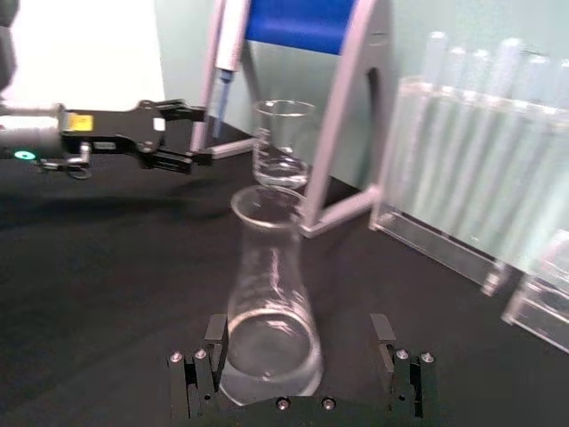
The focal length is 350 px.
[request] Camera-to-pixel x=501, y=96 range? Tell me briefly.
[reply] Its depth is about 31.2 cm.
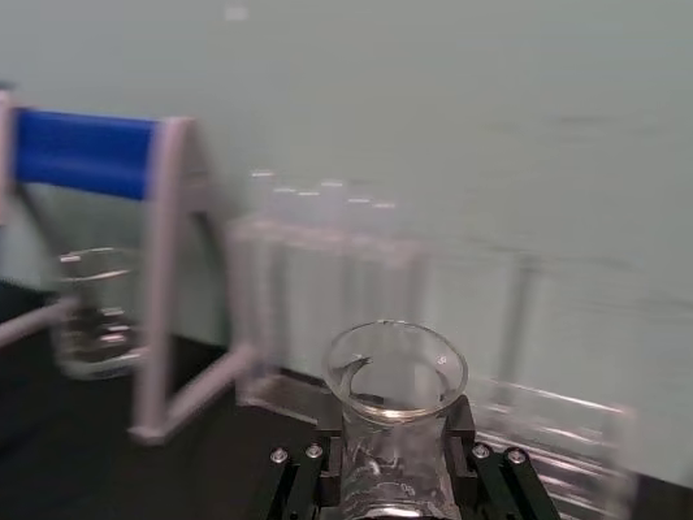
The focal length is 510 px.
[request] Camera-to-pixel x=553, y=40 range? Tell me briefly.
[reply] Its depth is about 34.6 cm.
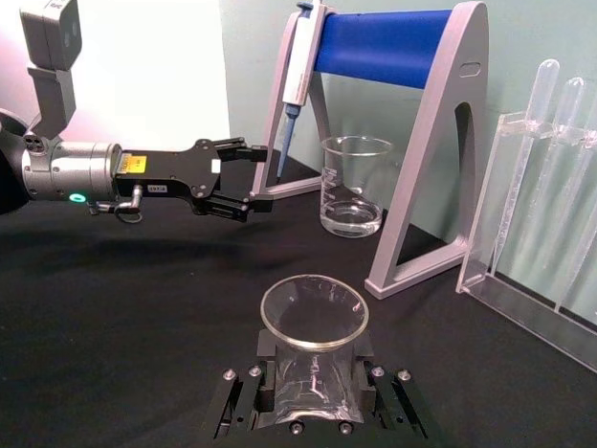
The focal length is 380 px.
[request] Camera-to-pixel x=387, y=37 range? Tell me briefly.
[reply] Its depth is about 37.6 cm.
